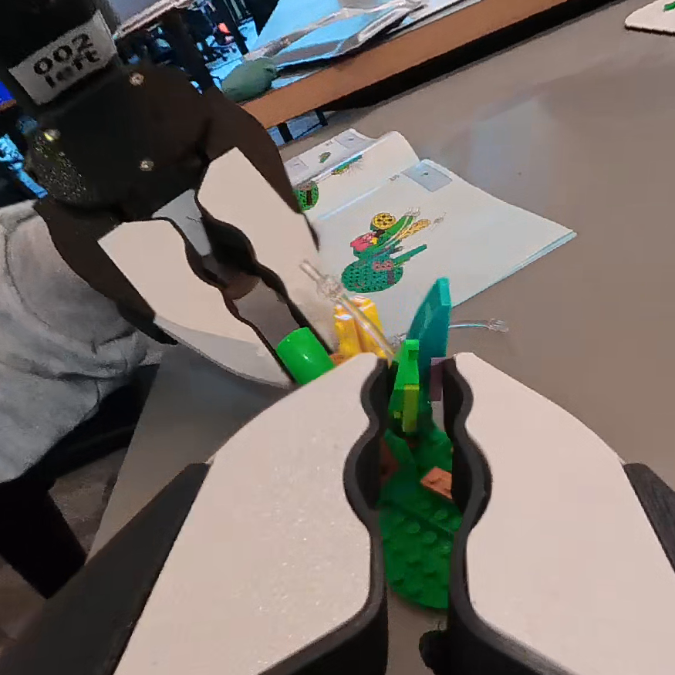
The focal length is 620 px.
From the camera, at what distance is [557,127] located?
1.430 feet

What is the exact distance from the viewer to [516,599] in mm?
69

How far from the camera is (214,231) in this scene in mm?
260

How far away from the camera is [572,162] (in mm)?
382

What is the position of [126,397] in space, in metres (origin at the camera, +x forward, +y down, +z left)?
(0.437, 0.044, 0.136)

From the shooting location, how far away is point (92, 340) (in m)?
0.363

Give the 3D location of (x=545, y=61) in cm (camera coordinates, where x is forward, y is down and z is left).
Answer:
(56.7, -24.5, -19.1)

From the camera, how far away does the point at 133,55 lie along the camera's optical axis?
1240mm

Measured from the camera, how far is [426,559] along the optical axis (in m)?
0.188

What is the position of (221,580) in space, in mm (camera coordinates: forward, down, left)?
(76, 30, 14)

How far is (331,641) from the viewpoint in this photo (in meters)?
0.067

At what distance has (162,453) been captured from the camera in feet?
1.036
